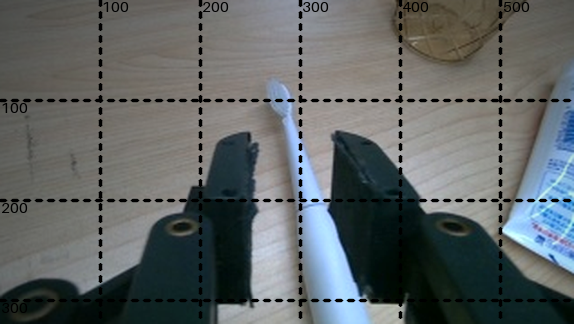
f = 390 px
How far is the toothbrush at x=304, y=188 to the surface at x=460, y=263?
14.7 cm

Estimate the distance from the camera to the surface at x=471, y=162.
25.9 cm

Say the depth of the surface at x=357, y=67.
27.8 cm

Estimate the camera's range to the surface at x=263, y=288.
19.4 cm

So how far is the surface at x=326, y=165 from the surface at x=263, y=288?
8.0 cm

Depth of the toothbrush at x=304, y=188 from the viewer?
21.0 cm

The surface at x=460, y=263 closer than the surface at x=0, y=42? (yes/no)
yes

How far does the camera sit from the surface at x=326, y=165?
23.5 cm

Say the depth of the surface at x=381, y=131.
25.6 cm

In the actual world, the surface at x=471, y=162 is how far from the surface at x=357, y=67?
9.6 cm

